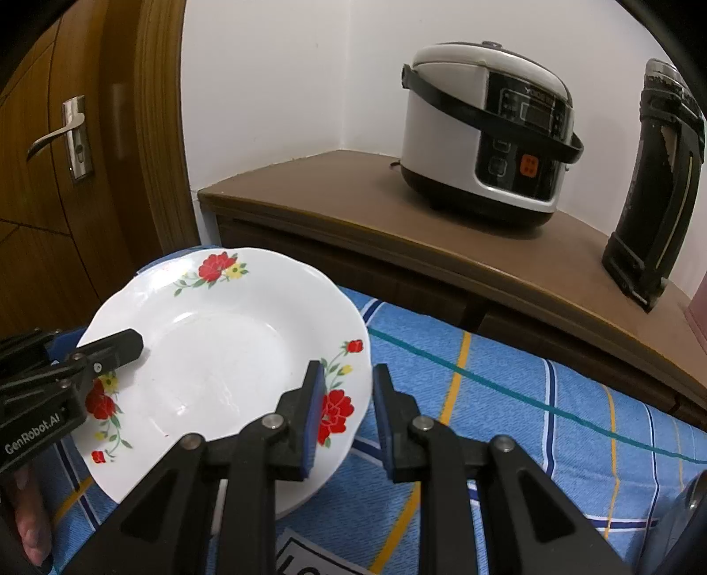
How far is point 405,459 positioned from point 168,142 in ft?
1.228

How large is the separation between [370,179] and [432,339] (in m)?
0.269

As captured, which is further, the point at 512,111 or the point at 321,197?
the point at 321,197

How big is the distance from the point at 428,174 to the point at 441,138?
0.043m

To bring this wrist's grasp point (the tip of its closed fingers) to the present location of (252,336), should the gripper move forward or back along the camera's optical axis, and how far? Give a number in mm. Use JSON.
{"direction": "forward", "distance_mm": 30}

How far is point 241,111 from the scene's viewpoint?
1.018 ft

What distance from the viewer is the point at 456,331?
200 millimetres

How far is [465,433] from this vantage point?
135 mm

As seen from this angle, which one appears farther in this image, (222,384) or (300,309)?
(300,309)

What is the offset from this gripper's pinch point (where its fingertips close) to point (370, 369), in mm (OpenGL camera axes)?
(10, 5, 9)

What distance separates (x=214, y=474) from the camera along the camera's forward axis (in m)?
0.061

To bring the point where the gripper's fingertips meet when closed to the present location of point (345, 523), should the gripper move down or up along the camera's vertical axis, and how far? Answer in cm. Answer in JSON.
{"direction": "down", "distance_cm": 7.1}

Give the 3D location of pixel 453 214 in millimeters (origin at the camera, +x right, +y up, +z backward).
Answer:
(122, 98, -276)

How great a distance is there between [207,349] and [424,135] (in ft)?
0.906

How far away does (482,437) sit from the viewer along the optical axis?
0.435ft

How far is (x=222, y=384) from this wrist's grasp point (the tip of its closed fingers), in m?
0.071

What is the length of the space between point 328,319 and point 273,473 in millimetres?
98

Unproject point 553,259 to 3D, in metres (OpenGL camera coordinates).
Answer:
(0.220, 0.044, -0.222)

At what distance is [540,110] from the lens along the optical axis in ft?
0.509

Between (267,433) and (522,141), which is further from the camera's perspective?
(522,141)

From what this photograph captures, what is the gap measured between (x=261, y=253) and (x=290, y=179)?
0.712 ft

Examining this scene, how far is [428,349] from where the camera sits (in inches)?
7.27

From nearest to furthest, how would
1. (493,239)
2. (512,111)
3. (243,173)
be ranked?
(512,111) < (493,239) < (243,173)

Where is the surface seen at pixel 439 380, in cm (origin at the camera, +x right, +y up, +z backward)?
(6.2, -5.2, -16.5)

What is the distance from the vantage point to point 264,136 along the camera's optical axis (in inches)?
14.81

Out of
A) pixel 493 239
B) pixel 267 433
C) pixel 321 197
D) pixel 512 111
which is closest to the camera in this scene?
pixel 267 433

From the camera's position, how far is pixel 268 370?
145 millimetres
